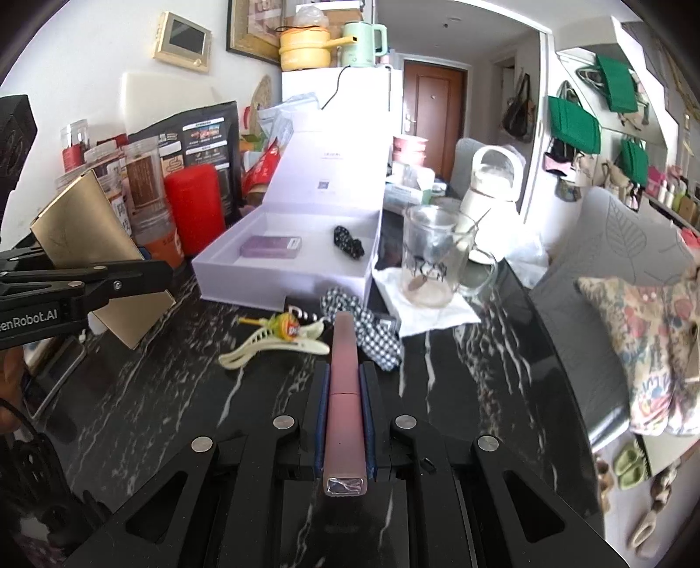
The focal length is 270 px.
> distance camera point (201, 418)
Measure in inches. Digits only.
7.8
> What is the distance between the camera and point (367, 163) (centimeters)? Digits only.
47.4
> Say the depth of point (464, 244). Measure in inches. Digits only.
10.1
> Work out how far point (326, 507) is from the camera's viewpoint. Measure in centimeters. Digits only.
14.9
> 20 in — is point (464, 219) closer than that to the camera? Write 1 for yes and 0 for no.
1
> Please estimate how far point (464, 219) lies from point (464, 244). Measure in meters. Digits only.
0.055
